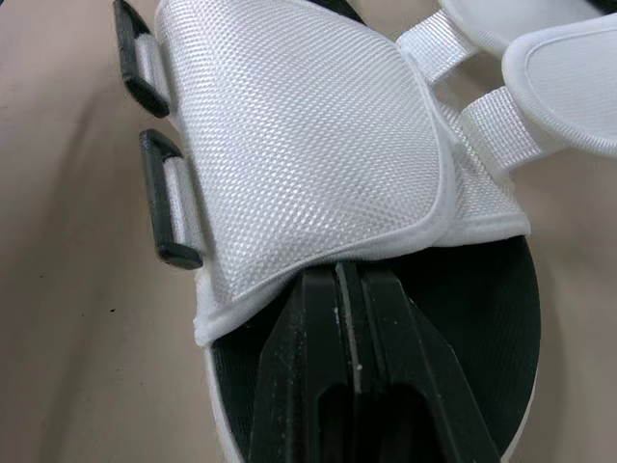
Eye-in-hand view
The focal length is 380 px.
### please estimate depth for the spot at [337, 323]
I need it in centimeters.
6.5

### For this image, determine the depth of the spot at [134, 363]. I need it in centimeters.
14.2

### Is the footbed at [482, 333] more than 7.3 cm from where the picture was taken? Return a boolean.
True

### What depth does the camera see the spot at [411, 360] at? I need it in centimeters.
6.0

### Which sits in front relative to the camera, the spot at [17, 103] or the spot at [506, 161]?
spot at [506, 161]

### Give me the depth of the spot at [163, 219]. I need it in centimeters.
8.4

